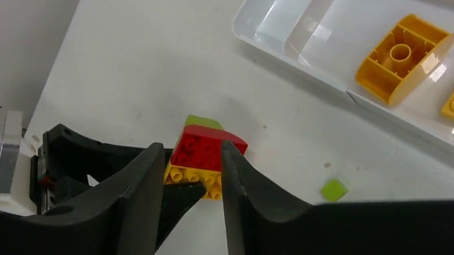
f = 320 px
jaw tips to the yellow block at x=416, y=45 forward along the tool axis: 9 cm.
the yellow block at x=416, y=45 lateral displacement from the jaws: 15 cm right.
